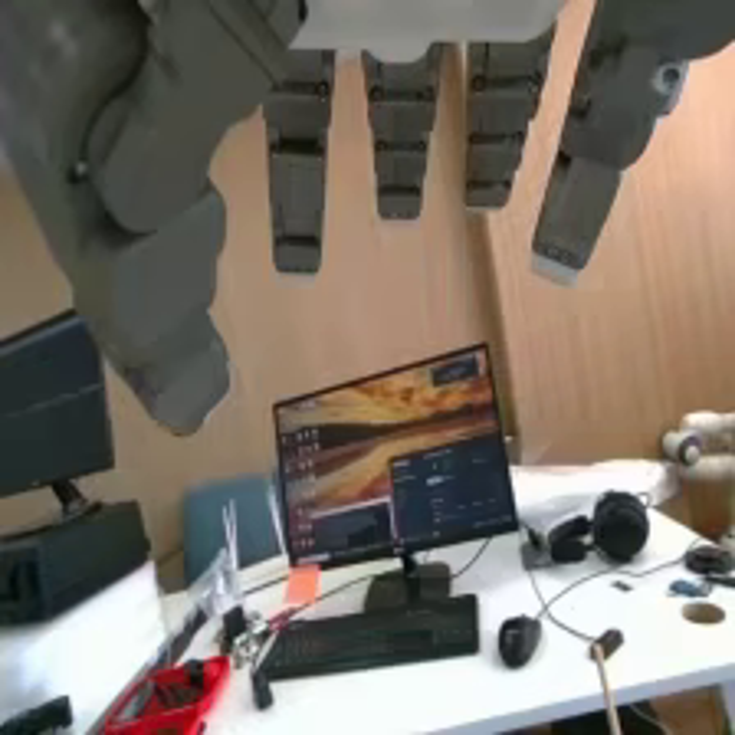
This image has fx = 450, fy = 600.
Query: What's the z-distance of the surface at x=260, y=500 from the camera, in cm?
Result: It's about 247.9cm away.
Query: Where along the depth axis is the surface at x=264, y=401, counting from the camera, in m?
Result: Roughly 2.733m from the viewpoint.
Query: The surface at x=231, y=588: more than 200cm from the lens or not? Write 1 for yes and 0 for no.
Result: 0
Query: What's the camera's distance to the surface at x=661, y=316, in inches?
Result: Somewhere near 95.7in.
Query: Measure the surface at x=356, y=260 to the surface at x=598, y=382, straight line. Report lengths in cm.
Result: The distance is about 146.1cm.
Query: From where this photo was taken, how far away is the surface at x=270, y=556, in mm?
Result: I'd estimate 2382mm.
